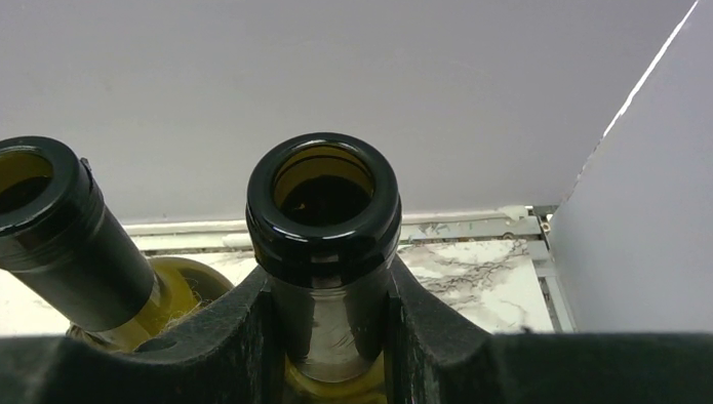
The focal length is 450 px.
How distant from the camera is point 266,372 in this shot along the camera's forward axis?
0.104 metres

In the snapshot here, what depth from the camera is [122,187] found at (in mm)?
392

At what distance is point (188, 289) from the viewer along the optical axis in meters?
0.172

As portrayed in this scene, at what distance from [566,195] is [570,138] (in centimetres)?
8.7

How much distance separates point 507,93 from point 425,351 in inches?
11.88

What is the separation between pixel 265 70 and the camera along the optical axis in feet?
0.986

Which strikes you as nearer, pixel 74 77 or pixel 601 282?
pixel 74 77

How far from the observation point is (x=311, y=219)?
0.366 feet

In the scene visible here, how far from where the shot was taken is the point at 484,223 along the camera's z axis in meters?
0.450

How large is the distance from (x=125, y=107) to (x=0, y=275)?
22.3 cm

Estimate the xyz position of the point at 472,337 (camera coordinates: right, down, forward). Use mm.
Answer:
(20, 23, 77)

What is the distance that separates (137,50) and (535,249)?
15.07 inches

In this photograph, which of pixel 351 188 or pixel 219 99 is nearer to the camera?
pixel 351 188

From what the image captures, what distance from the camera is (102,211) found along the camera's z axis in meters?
0.113

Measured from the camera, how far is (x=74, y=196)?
101 mm

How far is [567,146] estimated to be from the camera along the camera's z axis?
1.271ft

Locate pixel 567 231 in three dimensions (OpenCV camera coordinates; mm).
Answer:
(210, 29, 441)

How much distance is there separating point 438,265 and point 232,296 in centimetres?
33.3

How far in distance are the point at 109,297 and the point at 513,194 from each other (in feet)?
1.279

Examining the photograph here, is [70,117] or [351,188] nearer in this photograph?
[351,188]

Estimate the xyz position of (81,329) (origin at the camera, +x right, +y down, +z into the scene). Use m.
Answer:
(-0.091, 0.042, 0.145)

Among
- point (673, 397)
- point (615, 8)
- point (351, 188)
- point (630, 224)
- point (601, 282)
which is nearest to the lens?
point (673, 397)

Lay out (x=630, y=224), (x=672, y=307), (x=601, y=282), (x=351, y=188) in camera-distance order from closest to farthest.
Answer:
1. (x=351, y=188)
2. (x=672, y=307)
3. (x=630, y=224)
4. (x=601, y=282)
